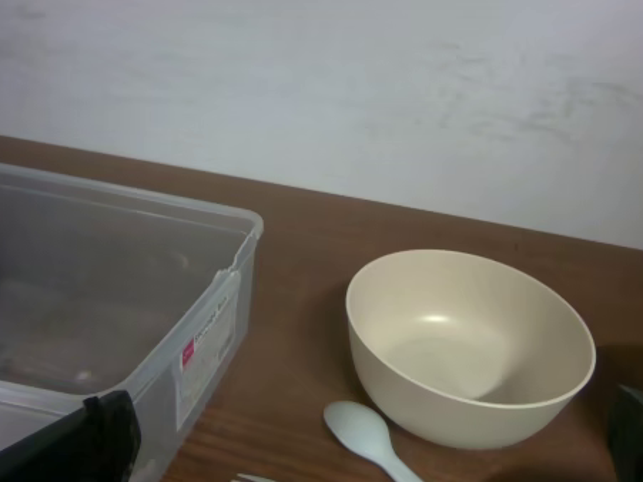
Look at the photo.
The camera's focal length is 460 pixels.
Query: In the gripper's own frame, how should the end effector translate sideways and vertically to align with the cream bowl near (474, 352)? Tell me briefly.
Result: You'd move 0.09 m right and 0.16 m down.
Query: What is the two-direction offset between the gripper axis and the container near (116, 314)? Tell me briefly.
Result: Shift 0.19 m left and 0.13 m down.
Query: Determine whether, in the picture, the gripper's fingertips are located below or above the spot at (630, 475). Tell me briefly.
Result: The gripper's fingertips appear above the spot at (630, 475) in the picture.
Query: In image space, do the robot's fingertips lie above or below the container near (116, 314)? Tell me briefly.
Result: In the camera image, the robot's fingertips are below the container near (116, 314).
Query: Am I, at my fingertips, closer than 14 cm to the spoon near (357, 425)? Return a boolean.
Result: false
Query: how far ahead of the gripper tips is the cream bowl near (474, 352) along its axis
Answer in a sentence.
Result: Moving straight along its axis, the tool tip reaches the level of the cream bowl near (474, 352) after 0.24 m.
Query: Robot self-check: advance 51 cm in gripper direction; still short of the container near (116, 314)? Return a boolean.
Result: false
